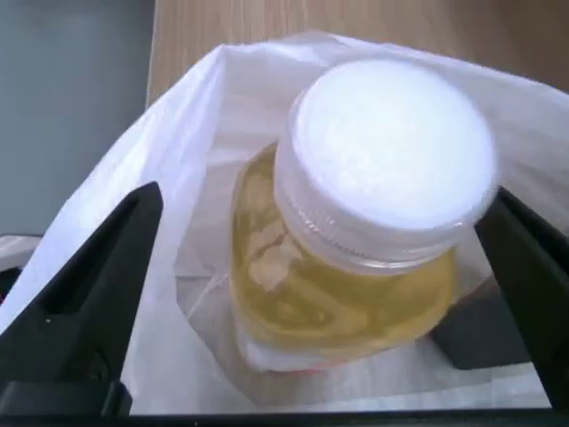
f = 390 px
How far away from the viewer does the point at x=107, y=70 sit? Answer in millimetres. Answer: 1154 millimetres.
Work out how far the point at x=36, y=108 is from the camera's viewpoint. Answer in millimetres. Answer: 1085 millimetres.
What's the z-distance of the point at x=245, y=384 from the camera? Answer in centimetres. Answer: 21.6 centimetres.
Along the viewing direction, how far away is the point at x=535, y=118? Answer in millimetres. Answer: 183 millimetres.
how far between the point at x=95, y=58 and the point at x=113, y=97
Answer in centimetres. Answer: 17.0 centimetres.
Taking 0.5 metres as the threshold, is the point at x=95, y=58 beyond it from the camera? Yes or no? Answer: Yes.
